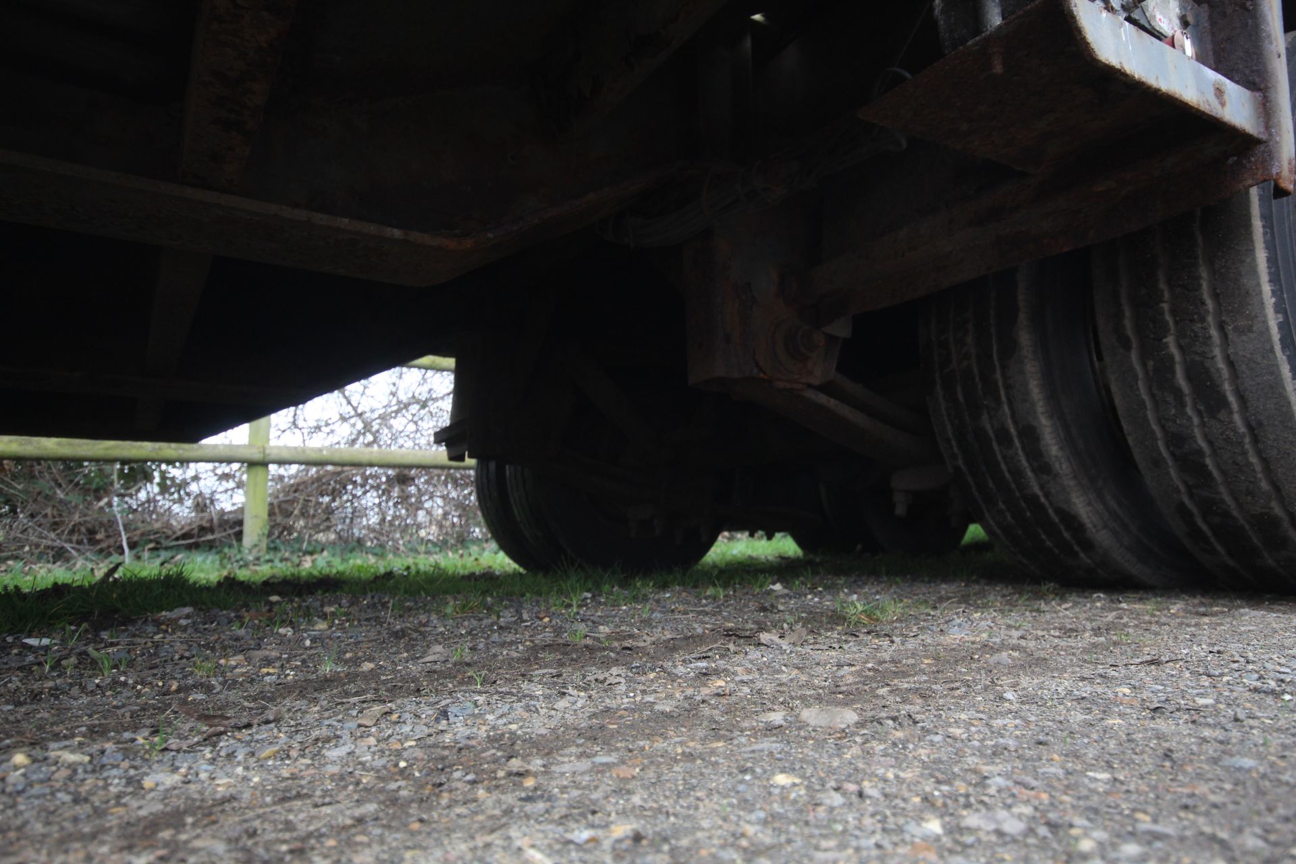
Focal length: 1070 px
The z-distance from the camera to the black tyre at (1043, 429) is 1.53 meters.
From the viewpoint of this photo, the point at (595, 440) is 2.30 meters away.
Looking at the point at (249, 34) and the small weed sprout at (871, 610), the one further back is the small weed sprout at (871, 610).
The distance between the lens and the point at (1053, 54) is 1.07 meters.
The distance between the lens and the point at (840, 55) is 1.46 meters.
